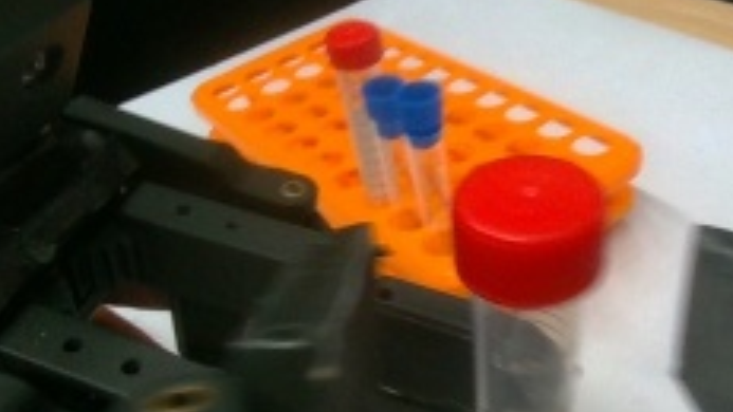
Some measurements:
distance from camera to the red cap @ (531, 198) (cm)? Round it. ~7 centimeters.
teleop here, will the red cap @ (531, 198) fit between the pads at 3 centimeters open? Yes.
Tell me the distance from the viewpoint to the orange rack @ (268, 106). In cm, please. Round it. ~39 centimeters.
